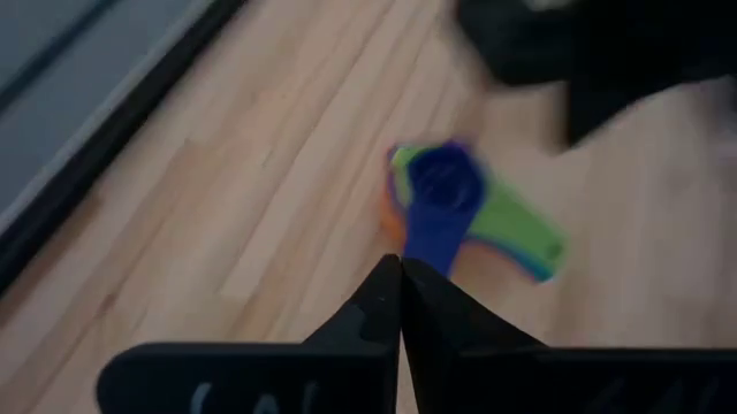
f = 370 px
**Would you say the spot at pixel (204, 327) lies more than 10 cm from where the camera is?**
Yes

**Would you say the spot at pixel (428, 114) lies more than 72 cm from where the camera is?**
No

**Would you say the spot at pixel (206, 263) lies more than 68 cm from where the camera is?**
No

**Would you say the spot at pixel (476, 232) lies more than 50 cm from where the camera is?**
No

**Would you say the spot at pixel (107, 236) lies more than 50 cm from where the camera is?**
No

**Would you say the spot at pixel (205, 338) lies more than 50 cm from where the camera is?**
No

